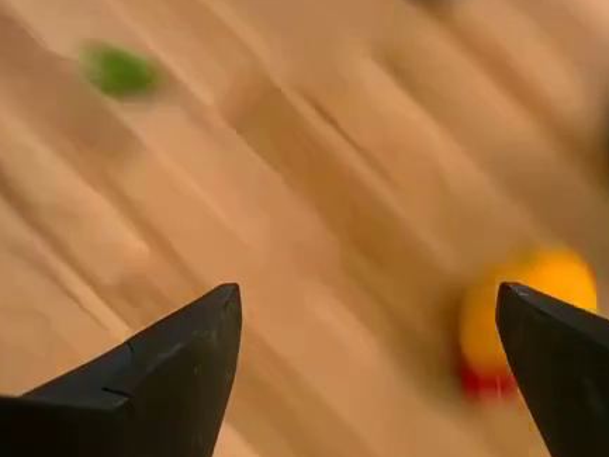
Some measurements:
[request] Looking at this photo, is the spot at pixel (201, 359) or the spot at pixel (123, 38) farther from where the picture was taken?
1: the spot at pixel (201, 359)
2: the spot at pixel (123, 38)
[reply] 2
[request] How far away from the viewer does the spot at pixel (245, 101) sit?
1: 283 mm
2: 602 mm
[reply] 1
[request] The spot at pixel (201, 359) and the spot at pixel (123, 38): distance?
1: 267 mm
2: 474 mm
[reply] 1
